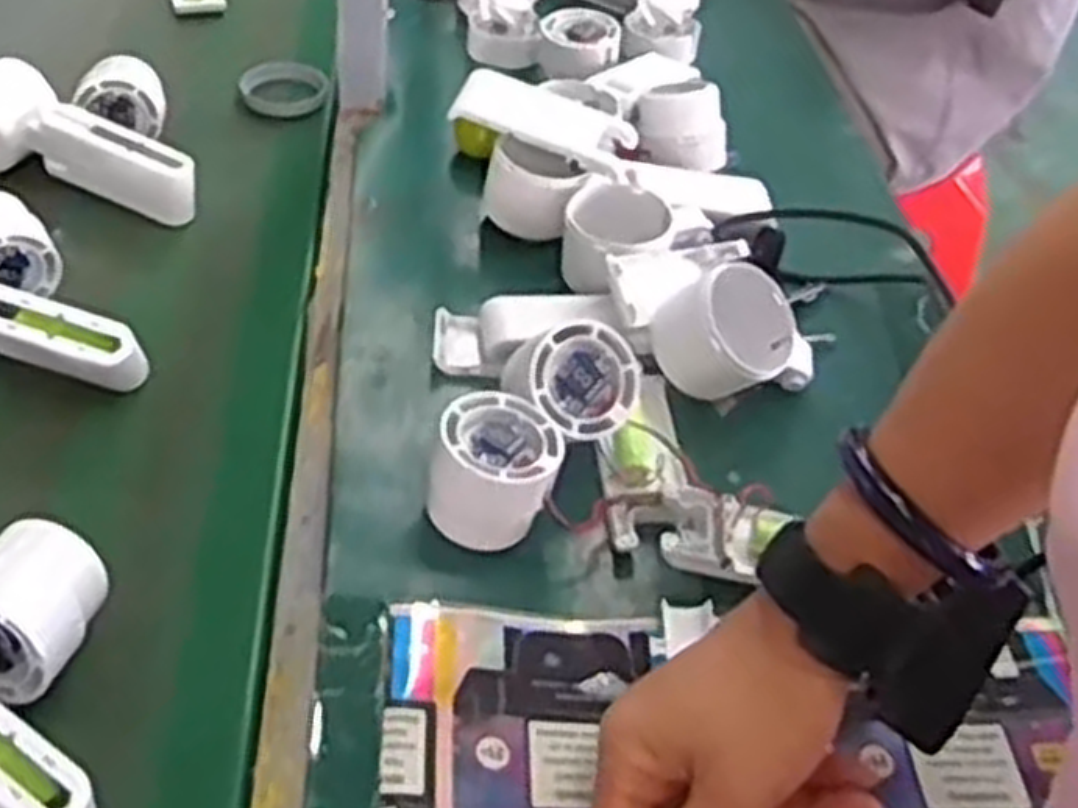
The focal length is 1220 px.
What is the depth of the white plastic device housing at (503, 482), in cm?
53.6
